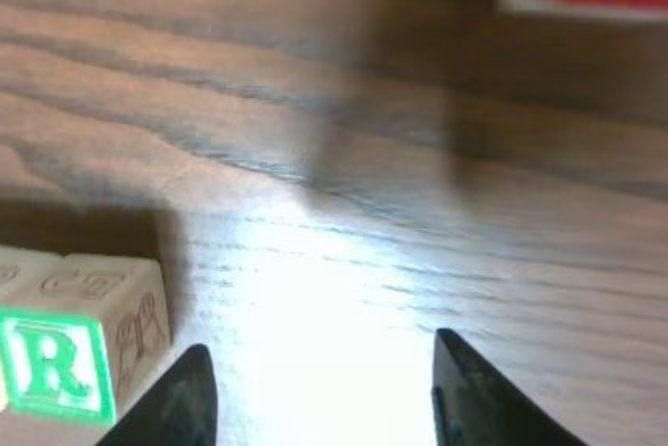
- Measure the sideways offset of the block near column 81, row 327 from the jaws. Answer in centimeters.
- Left: 5.1 cm
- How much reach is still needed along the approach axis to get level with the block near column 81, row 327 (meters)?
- ~0.021 m
